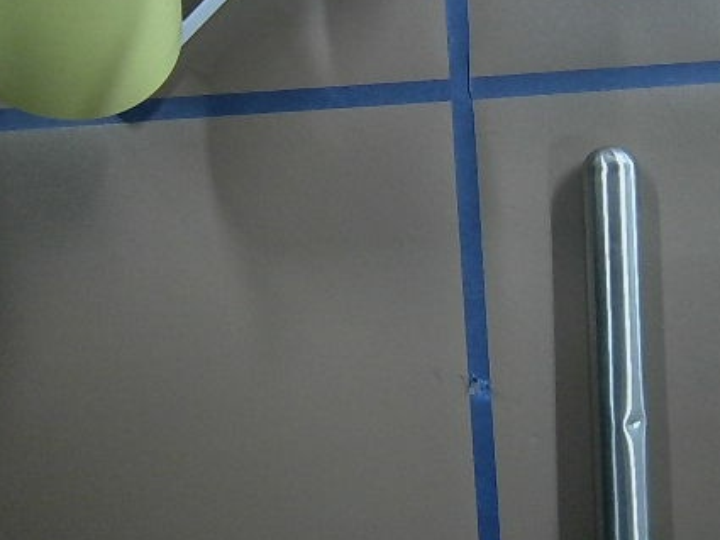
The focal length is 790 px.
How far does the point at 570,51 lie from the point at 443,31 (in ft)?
0.185

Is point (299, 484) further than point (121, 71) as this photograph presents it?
Yes

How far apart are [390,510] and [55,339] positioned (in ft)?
0.554

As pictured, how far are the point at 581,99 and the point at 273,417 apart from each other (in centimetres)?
19.7

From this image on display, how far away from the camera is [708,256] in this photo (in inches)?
13.33

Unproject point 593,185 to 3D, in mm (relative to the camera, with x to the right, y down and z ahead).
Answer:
(100, -36, 329)

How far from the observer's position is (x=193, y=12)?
34.4 centimetres

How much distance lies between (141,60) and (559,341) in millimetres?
208

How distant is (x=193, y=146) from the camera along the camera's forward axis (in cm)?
35.4

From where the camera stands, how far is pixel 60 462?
14.51 inches

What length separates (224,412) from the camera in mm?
361

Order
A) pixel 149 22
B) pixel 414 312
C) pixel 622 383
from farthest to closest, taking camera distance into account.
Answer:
pixel 414 312 → pixel 622 383 → pixel 149 22

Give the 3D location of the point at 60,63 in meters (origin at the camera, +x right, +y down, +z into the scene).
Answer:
(-0.088, -0.061, 0.238)

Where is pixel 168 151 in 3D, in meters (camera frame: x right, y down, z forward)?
(-0.084, -0.053, 0.355)

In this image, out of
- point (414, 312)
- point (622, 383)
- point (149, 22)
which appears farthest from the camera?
point (414, 312)

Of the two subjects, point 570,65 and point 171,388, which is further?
point 171,388

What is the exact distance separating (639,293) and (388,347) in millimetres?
112

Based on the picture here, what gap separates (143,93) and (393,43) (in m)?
0.121

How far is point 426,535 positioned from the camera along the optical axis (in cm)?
35.8

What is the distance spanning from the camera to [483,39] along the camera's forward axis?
0.340 metres

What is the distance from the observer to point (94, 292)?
36.2cm

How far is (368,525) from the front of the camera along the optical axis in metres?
0.360

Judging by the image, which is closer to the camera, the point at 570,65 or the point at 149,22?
the point at 149,22
